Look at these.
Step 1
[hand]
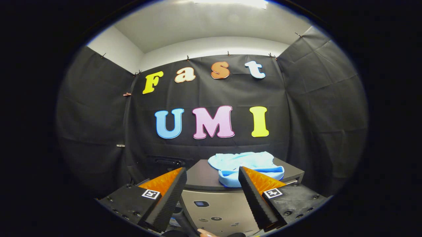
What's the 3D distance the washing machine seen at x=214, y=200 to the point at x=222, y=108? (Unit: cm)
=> 80.5
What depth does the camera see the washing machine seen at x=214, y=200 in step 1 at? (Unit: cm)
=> 21.8
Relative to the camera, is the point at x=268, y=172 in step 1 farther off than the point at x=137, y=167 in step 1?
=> No.
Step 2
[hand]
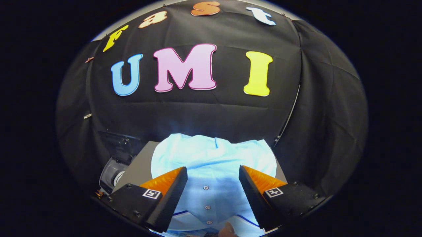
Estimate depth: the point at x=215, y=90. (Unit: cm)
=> 53.3
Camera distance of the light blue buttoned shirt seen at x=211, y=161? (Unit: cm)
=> 20.4
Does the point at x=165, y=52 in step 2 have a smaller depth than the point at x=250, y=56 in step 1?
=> Yes.
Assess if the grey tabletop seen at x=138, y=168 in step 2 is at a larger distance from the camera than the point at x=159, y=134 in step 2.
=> No.
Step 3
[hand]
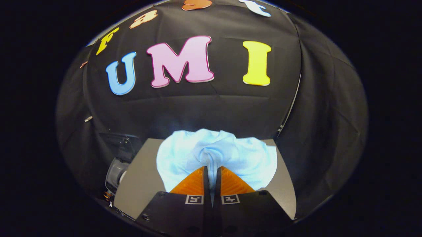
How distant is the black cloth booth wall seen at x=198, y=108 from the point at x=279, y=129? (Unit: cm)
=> 58.2
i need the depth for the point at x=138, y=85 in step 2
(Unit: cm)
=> 49.9
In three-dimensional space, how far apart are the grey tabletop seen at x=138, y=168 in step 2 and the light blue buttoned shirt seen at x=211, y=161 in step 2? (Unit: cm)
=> 18.8
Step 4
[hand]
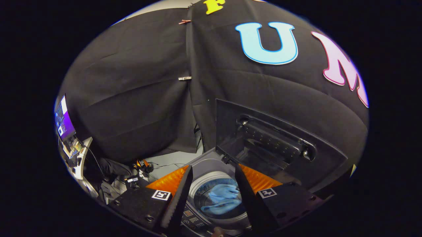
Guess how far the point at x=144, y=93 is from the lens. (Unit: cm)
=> 68.8
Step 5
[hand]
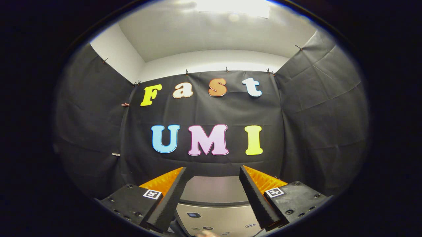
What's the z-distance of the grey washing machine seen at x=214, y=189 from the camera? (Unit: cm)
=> 35.0
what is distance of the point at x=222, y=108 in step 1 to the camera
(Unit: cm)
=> 91.9
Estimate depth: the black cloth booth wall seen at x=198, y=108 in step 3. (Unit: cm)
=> 57.8
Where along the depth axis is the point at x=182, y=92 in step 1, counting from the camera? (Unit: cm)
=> 99.9
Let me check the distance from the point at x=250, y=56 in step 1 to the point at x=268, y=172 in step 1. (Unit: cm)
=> 136.6
